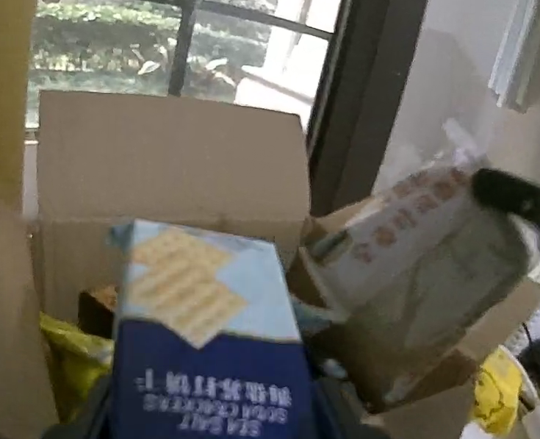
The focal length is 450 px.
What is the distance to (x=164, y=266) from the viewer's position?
0.393 ft

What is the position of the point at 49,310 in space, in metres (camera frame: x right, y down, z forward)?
(-0.187, 0.075, 0.345)

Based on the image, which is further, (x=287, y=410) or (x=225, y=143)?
(x=225, y=143)

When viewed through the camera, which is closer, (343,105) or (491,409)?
(491,409)

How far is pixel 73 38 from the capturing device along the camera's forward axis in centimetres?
152.1

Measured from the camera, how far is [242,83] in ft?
6.623

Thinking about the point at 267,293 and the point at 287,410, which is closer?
the point at 287,410

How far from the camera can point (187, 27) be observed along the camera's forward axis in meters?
1.713

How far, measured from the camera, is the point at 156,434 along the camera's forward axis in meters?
0.081

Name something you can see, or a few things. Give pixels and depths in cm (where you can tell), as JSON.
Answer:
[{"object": "clear bag", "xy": [428, 257]}, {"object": "box", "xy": [172, 181], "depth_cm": 38.1}, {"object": "cracker pack", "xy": [209, 388], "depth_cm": 9.3}]

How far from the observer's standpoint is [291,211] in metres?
0.442

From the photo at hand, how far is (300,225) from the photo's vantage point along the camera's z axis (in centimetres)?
45.0

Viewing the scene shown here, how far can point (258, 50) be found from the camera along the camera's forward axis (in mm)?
1951

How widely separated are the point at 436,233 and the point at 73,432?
0.636 feet

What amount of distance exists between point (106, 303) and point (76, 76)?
60.95 inches

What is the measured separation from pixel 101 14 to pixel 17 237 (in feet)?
5.165

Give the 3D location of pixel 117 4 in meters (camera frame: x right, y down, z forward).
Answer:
(-0.555, -0.852, 1.537)

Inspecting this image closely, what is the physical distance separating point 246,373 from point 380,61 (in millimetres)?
410
